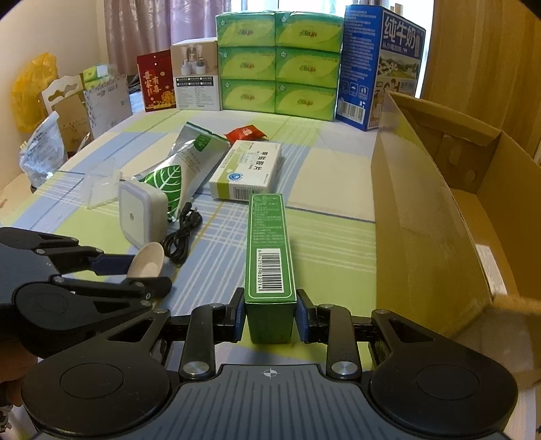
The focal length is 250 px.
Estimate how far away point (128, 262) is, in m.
0.204
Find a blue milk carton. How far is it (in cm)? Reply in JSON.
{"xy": [382, 46], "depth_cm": 35.3}
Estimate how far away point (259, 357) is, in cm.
17.2
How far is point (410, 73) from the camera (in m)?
0.450
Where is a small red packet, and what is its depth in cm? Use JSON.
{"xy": [245, 133], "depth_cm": 41.2}
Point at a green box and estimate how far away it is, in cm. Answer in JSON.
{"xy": [269, 283], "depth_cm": 13.1}
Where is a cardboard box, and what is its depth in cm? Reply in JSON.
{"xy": [194, 58], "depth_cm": 46.9}
